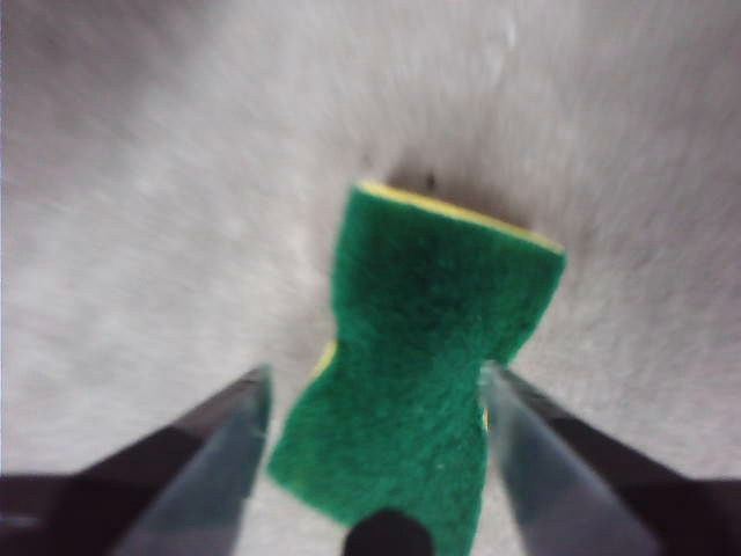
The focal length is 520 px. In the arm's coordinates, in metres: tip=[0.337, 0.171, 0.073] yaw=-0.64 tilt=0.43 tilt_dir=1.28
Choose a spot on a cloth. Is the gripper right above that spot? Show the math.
Cloth: pixel (422, 360)
Going straight down, the gripper lands at: (389, 366)
Gap right in the image ≈ 0.010 m
Gap up in the image ≈ 0.002 m
Image right, in the arm's axes = (cos(yaw), sin(yaw)) = (cos(-0.64), sin(-0.64)) = (0.802, -0.597)
Image up, in the arm's axes = (-sin(yaw), cos(yaw)) = (0.597, 0.802)
Move = gap right · image right + gap up · image up = 0.010 · (0.802, -0.597) + 0.002 · (0.597, 0.802) = (0.009, -0.004) m
Target = tip + move = (0.337, 0.171) + (0.009, -0.004) = (0.346, 0.167) m
Length of the move = √(0.009² + (-0.004)²) = 0.010 m
Lined up (within 0.02 m)? 0.010 < 0.02, so yes
